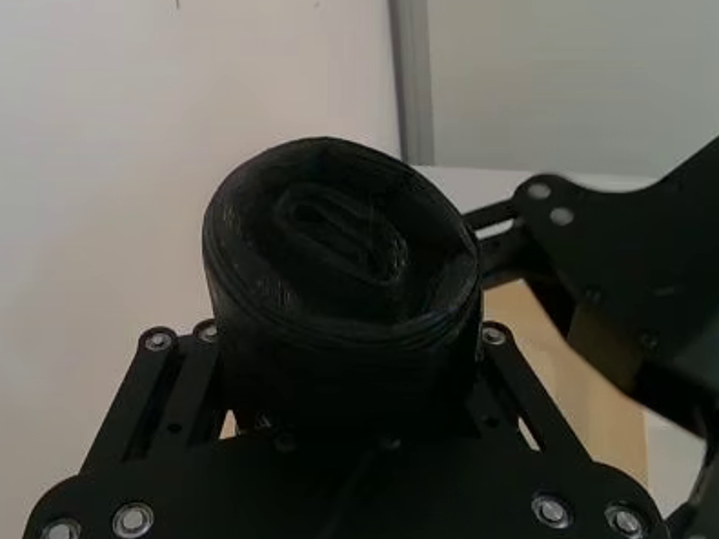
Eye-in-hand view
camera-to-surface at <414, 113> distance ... 87.8 centimetres
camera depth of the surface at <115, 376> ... 35.6 centimetres
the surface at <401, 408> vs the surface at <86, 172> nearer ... The surface at <401, 408>
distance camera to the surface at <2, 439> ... 28.0 centimetres
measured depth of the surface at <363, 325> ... 12.7 centimetres
